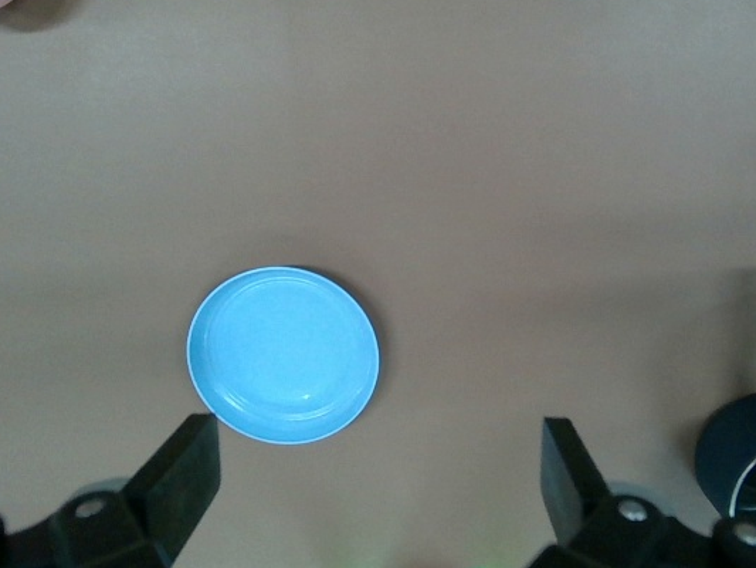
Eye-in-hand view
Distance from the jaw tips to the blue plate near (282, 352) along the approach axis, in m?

Approximately 0.411 metres

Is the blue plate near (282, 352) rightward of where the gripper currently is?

No

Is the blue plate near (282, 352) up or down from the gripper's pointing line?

Down

